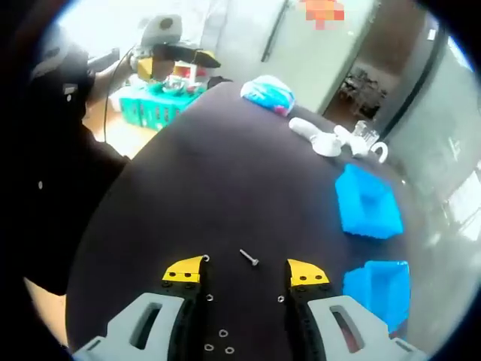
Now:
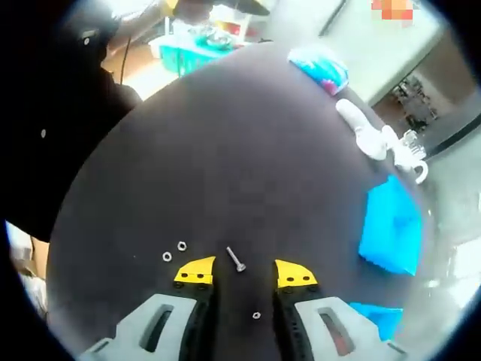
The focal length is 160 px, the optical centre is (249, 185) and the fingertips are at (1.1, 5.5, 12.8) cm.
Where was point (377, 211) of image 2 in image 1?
[346, 194]
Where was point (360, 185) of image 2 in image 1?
[325, 180]
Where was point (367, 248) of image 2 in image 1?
[350, 225]
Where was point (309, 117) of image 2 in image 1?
[270, 141]
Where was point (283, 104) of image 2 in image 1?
[247, 136]
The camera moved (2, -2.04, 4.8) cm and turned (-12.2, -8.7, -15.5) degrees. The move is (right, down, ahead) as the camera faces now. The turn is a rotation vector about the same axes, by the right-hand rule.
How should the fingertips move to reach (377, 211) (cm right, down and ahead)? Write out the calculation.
In image 1: (346, 194)
Lens distortion: large, but it has little effect on this depth
Corrected for the turn = (346, 194) rotated by (12.2, 8.7, 15.5) degrees = (380, 191)
Disparity in y = 191 − 211 = -20 px
Pixels from centre = 191 − 185 = 6 px
Depth = (focal length × move down − pixels from centre × move ahead) ÷ disparity = (160 × (-2.04) − 6 × 4.8) ÷ (-20) = (-326.4 − 28.8) ÷ (-20) = -355.2 ÷ (-20) = 17.8 cm
Right of the camera ≈ 19.0 cm
Down from the camera ≈ 3.8 cm
Offset = (right, down, depth) − fingertips = (19.0, 3.8, 17.8) − (1.1, 5.5, 12.8) = (17.9, -1.7, 5.0) cm
Between the fingers? no
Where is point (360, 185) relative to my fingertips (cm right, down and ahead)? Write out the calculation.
In image 1: (325, 180)
Lens distortion: too large to triangulate
Depth by eye ≈ 20.5 cm
Right of the camera ≈ 17.2 cm
Down from the camera ≈ -0.1 cm
Offset = (right, down, depth) − fingertips = (17.2, -0.1, 20.5) − (1.1, 5.5, 12.8) = (16.1, -5.6, 7.7) cm
Between the fingers? no
